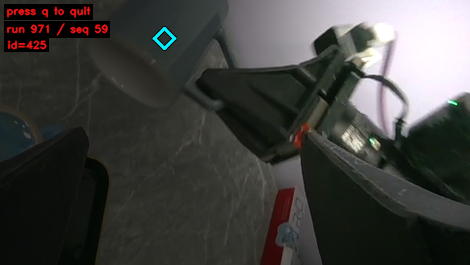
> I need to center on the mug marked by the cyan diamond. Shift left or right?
My answer: left.
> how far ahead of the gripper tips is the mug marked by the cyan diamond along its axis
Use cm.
About 12.3 centimetres.
